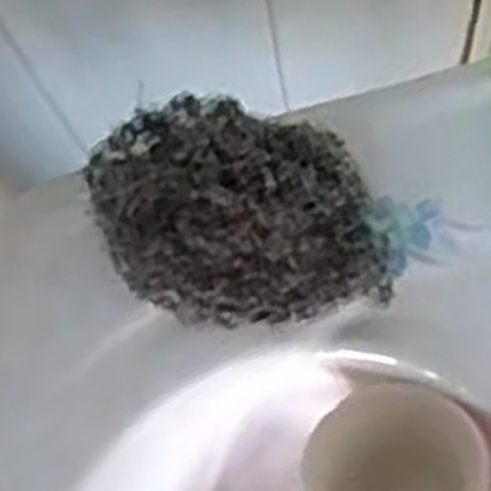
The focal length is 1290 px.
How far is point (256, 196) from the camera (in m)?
0.488
